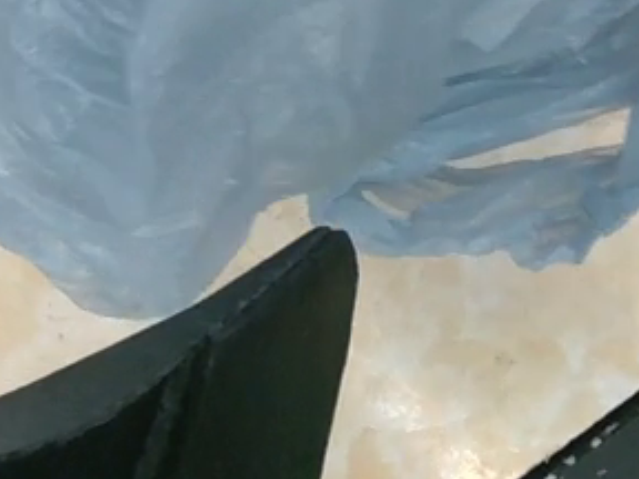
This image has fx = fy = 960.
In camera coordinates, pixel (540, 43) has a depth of 10 inches.
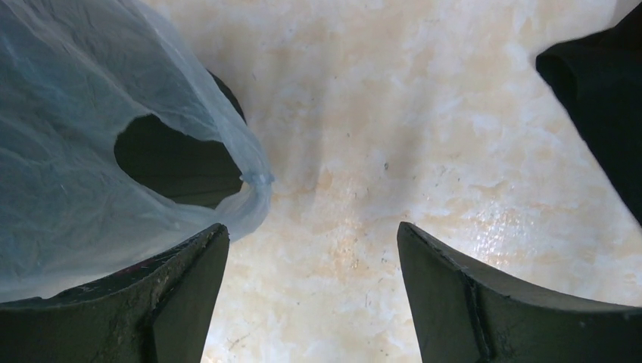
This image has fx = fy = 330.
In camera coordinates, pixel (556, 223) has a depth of 10 inches.
